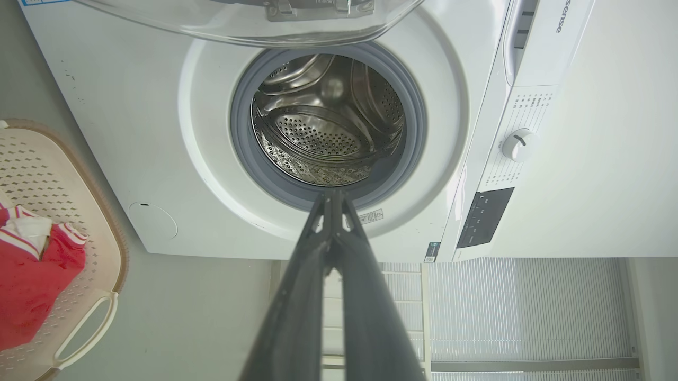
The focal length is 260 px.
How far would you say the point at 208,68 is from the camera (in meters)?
0.408

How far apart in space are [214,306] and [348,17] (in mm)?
1099

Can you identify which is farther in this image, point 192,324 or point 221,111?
point 192,324

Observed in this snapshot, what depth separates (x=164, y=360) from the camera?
730 millimetres

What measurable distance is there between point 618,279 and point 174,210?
282.6 centimetres

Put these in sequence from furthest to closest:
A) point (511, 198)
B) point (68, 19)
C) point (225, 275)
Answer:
point (225, 275)
point (511, 198)
point (68, 19)

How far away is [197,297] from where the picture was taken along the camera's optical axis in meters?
0.902

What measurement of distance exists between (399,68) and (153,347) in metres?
0.916

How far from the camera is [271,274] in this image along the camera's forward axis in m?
1.744

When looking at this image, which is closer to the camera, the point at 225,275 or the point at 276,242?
the point at 276,242

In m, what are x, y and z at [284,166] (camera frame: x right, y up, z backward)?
(-0.114, 0.037, -0.571)

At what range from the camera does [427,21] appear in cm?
35.7

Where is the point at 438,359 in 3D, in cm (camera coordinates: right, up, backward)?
(77.7, -134.4, -194.1)

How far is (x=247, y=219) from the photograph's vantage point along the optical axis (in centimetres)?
55.6

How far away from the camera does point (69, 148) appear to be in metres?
0.334

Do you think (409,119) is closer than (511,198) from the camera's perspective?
Yes

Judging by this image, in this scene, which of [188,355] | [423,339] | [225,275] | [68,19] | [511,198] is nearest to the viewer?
[68,19]

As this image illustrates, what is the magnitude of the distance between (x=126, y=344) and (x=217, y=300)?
454 millimetres

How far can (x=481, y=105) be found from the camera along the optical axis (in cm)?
41.4

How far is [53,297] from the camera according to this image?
0.352 m

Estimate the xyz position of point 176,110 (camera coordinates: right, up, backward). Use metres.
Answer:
(-0.267, 0.122, -0.429)

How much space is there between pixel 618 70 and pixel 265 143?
2.111ft

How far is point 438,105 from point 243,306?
4.342 ft
